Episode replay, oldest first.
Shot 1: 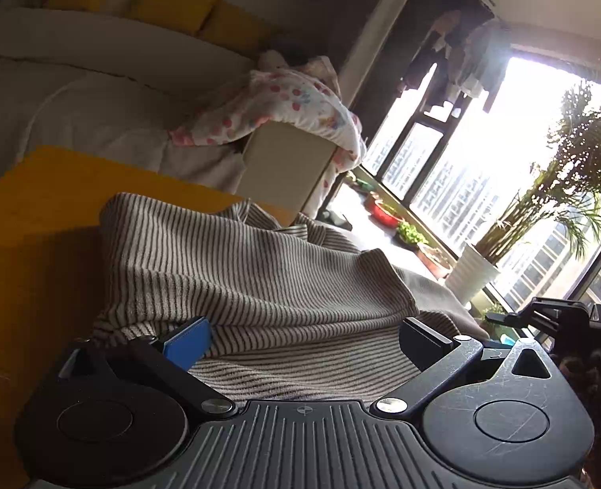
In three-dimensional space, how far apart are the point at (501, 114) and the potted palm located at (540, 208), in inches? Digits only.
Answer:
44.3
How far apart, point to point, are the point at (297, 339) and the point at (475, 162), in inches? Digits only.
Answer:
111.0
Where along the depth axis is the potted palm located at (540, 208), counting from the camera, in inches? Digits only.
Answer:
57.4
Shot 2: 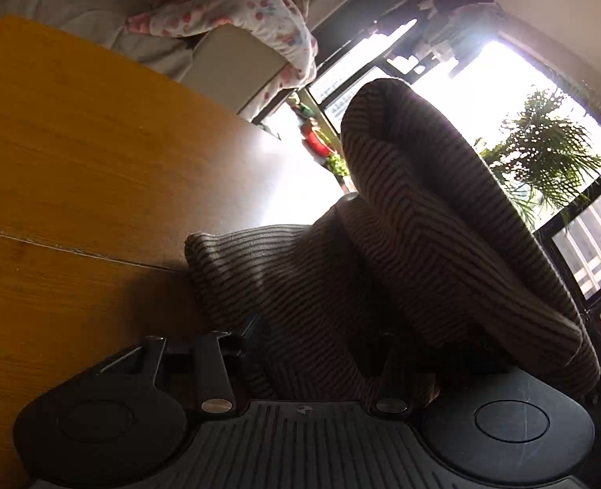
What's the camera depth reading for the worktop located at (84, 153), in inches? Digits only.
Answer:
6.0
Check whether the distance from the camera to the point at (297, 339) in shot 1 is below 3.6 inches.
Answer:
No.
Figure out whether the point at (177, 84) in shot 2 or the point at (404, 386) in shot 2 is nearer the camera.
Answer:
point at (404, 386) in shot 2
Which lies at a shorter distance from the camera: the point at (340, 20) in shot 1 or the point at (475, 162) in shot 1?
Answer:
point at (340, 20) in shot 1
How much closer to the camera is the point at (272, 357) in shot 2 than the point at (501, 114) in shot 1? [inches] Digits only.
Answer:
74.6
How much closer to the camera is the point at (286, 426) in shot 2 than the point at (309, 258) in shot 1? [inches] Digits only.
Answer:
8.1
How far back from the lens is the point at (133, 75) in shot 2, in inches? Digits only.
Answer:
9.6
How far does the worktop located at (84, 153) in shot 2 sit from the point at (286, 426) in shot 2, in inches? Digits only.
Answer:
7.8
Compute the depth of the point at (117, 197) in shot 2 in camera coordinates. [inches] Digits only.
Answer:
6.3
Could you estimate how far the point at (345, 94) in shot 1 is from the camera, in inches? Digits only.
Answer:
40.9
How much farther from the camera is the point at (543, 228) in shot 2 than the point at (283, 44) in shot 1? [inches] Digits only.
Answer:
17.5
